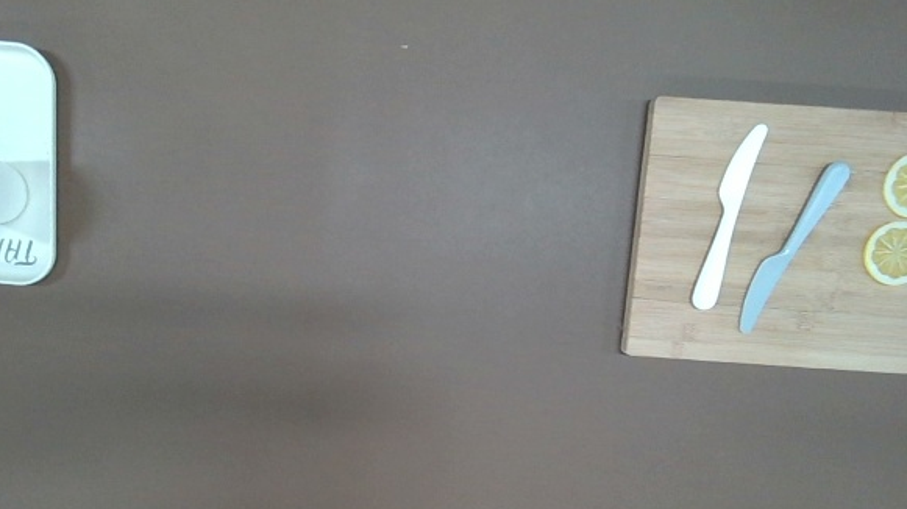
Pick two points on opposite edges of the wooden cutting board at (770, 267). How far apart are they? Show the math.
Real size ≈ 23.7 cm
Endpoints: (764, 362), (781, 105)
Size in the image = √((781 - 764)² + (362 - 105)²) = 258 px
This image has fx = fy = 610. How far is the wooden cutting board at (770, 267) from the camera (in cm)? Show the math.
Depth = focal length · real size / size in the image = 610 · 23.7 / 258 = 56.0 cm
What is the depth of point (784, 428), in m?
0.597
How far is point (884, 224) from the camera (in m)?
0.555
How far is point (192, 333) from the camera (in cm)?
59.1
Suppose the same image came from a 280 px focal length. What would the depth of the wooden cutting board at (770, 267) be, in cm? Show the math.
Depth = focal length · real size / size in the image = 280 · 23.7 / 258 = 25.7 cm
